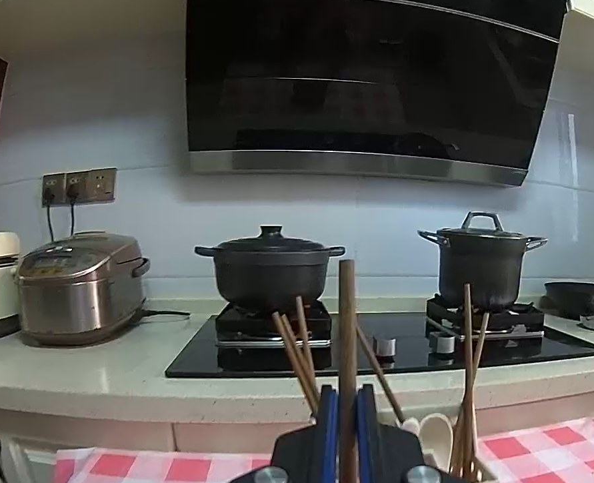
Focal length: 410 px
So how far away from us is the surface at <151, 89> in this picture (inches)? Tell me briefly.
Roughly 43.1 inches.
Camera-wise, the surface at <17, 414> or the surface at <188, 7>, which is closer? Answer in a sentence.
That would be the surface at <17, 414>.
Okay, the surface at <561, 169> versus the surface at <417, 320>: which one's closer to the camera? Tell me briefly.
Looks like the surface at <417, 320>.
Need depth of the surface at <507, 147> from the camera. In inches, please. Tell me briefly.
Approximately 39.0 inches.
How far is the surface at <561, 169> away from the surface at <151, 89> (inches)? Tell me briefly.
approx 51.2 inches
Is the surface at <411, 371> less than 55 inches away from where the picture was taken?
Yes
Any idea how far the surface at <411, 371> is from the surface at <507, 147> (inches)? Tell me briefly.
Around 28.4 inches, point to point.
